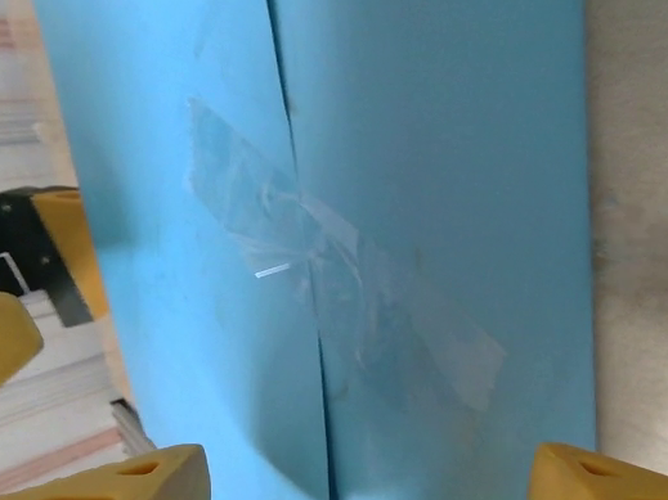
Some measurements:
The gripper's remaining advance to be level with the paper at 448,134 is 0.5in.
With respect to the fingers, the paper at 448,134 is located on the right.
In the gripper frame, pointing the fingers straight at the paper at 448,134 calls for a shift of 0.5in right and 2.3in up.
